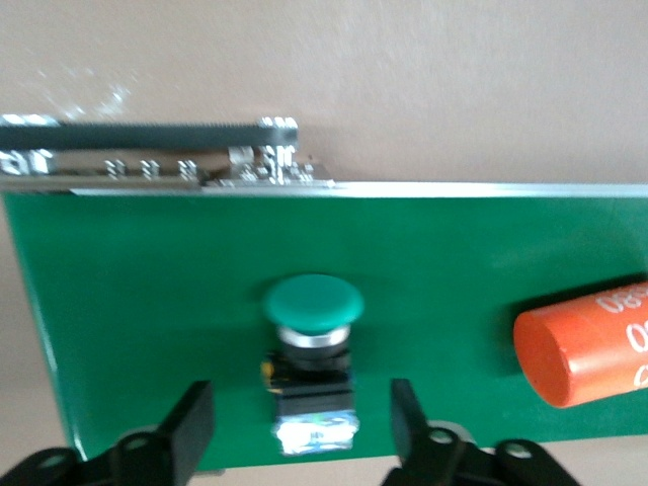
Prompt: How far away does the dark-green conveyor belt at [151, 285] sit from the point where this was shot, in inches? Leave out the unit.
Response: 6.7

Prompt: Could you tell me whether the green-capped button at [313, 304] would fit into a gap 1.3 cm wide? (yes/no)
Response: no

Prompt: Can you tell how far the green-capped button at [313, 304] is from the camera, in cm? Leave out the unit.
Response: 17.0

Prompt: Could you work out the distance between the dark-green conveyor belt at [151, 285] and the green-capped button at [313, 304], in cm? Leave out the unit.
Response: 7.1

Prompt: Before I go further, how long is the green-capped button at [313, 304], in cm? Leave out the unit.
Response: 4.4

